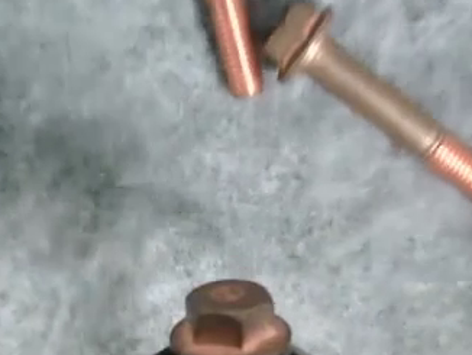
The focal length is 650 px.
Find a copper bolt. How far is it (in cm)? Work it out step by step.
Location: (301, 47)
Opposite edges: (282, 24), (458, 189)
Size in pixels = sqrt((458 - 282)^2 + (189 - 24)^2) = 241 px
Real size: about 6.0 cm
Distance from the camera = focal length * real size / size in pixels = 650 * 6.0 / 241 = 16.2 cm
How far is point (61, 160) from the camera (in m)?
0.168
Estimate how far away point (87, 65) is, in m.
0.162
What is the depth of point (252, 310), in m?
0.115
